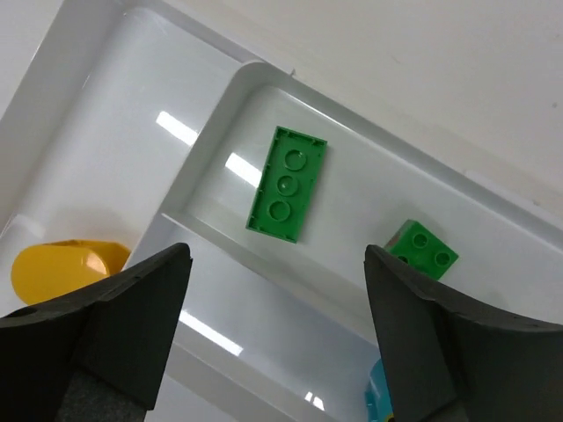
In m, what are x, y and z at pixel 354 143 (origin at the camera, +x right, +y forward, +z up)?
(0.041, 0.217, 0.041)

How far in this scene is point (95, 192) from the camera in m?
0.23

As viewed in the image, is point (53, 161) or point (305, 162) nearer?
point (305, 162)

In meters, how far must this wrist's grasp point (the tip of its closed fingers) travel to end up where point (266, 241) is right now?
0.07

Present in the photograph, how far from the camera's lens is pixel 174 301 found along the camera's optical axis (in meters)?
0.13

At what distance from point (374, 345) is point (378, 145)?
126mm

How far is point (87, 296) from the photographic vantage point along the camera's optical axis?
0.09 m

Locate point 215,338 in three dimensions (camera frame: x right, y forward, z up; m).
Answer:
(-0.048, 0.226, -0.085)

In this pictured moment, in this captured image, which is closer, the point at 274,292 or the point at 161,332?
the point at 161,332

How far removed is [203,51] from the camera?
22.6cm

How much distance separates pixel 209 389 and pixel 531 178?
24.6cm

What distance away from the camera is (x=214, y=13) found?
0.23 m

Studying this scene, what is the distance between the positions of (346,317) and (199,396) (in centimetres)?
11.1

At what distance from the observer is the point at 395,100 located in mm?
218

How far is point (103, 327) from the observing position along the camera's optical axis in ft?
0.27

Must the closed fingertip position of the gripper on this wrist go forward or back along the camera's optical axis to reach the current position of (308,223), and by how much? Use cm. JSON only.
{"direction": "forward", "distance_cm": 7.1}

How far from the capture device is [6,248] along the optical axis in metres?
0.24

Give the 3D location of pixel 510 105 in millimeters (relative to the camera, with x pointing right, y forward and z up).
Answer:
(137, 212, 64)

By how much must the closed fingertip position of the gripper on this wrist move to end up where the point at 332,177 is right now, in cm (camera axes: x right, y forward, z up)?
(3.3, 6.9, 3.9)

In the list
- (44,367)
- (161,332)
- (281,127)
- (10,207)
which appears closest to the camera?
(44,367)

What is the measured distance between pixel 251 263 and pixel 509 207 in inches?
6.18

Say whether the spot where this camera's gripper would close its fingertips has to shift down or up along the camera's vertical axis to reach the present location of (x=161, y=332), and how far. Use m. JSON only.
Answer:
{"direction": "down", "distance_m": 0.024}

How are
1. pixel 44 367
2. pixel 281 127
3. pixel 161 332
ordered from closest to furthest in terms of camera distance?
pixel 44 367
pixel 161 332
pixel 281 127

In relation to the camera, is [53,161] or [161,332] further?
[53,161]

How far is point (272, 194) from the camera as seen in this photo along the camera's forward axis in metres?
0.21

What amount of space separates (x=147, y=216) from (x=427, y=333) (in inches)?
7.76

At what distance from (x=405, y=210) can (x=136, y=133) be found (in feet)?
0.60
